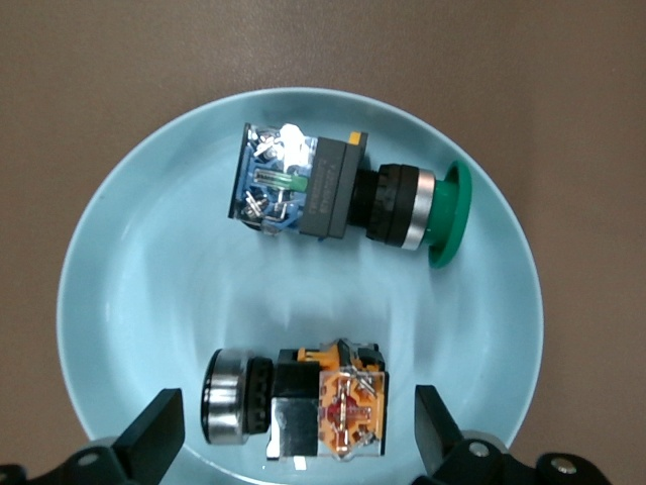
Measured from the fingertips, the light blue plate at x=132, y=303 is 81 mm away.
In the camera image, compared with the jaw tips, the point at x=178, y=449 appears lower.
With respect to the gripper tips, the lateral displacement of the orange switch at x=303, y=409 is 2 mm to the right.
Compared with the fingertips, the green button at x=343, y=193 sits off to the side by 16 mm to the right.
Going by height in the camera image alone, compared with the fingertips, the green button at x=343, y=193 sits higher.
